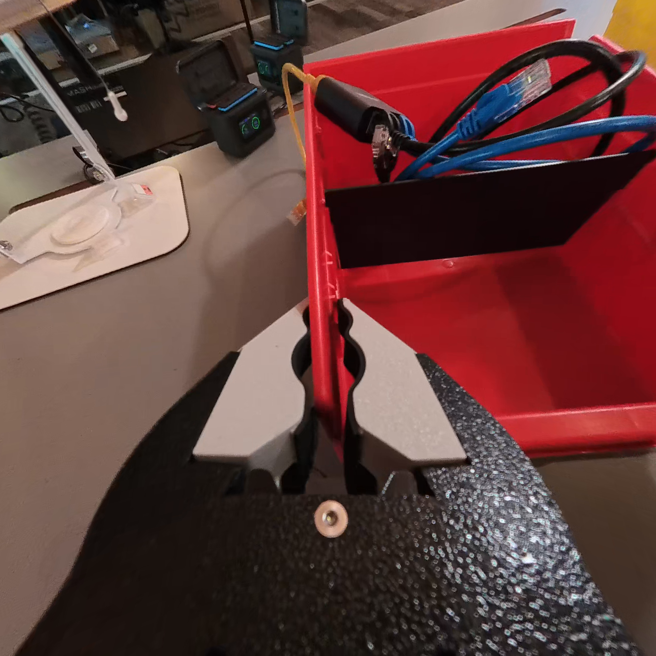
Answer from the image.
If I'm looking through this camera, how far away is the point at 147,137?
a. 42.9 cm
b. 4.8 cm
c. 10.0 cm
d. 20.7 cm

a

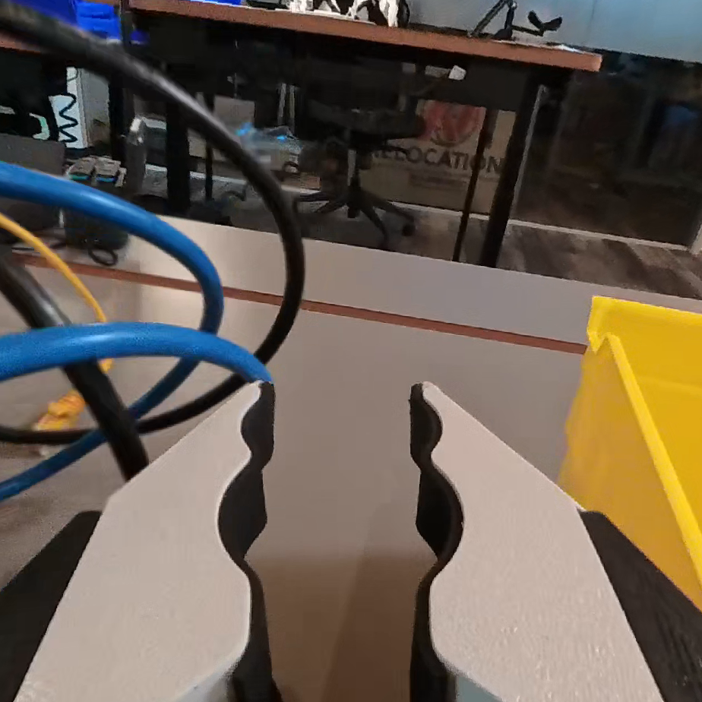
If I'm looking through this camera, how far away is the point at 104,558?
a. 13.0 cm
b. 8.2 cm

b

